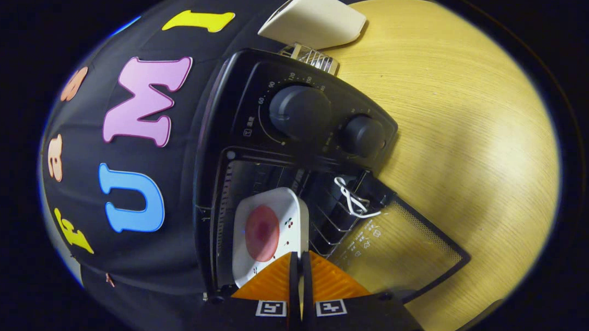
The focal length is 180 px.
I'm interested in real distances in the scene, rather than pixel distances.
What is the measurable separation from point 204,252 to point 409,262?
21.9 cm

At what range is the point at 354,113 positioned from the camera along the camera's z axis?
0.126 meters

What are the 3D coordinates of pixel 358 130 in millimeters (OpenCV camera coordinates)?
(47, -31, 125)

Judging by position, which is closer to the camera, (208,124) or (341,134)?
(208,124)

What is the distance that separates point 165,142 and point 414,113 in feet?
2.198

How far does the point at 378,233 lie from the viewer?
191 millimetres

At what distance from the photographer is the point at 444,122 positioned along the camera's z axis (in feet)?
0.455

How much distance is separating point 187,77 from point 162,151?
30.7 centimetres

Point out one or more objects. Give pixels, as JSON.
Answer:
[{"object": "rack", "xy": [329, 217]}, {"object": "toaster oven", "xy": [297, 141]}, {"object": "white plate", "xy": [271, 234]}]

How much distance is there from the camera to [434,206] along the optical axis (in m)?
0.140

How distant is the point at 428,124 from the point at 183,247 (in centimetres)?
92.8

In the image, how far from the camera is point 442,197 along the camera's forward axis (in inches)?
5.27

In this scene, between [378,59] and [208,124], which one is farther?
[378,59]

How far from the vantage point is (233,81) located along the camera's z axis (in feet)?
0.266

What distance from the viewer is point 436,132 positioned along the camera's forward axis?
0.147m

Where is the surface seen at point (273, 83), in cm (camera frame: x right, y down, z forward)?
(-1.2, -5.4, 9.1)

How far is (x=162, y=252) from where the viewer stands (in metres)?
0.556

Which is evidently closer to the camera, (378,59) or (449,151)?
(449,151)
